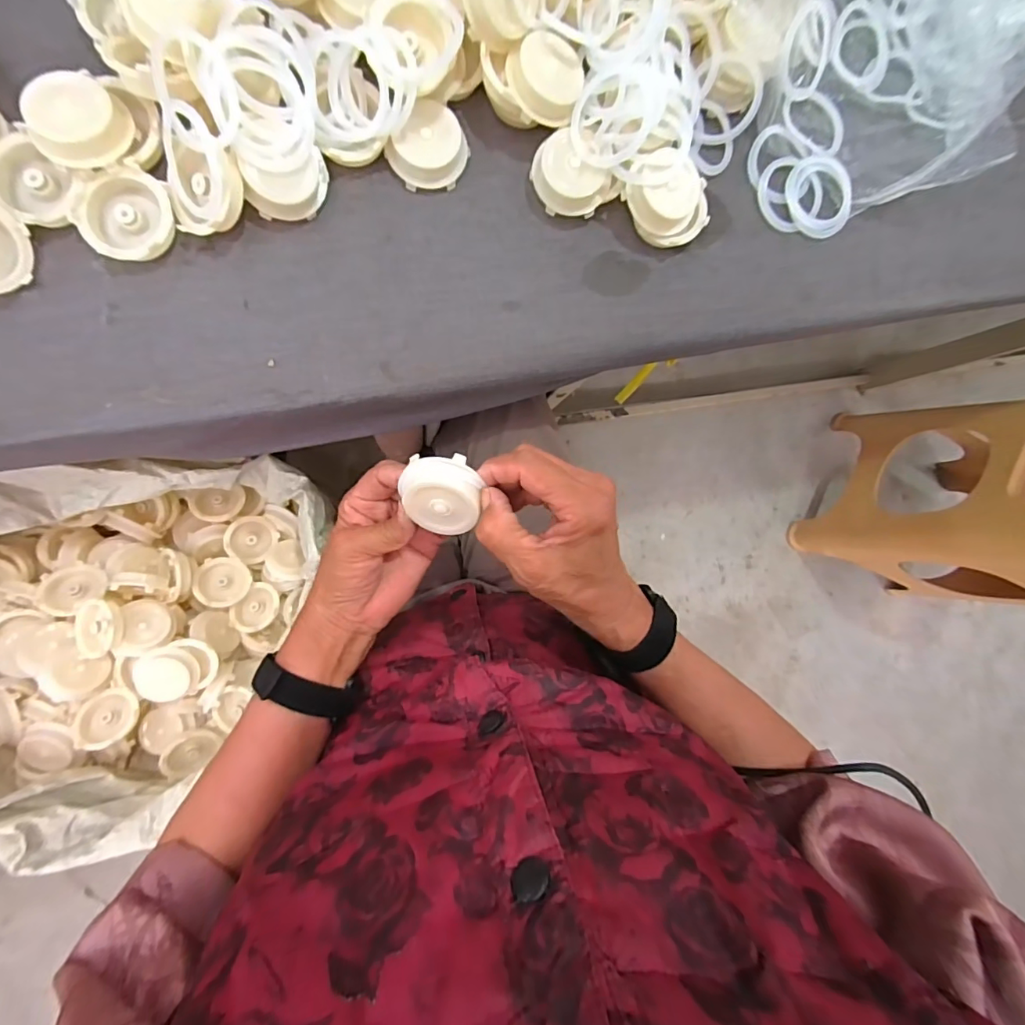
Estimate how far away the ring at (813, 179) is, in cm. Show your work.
Opposite edges: (818, 154), (818, 239)
True size ≈ 7.0 cm
Apparent size = 239 − 154 = 85 px
Focal length ≈ 490 px
Depth = focal length × true size ÷ apparent size = 490 × 7.0 ÷ 85 = 40.4 cm
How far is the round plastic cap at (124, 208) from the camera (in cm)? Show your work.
Opposite edges: (72, 215), (173, 215)
True size ≈ 6.8 cm
Apparent size = 173 − 72 = 101 px
Depth = focal length × true size ÷ apparent size = 490 × 6.8 ÷ 101 = 33.0 cm
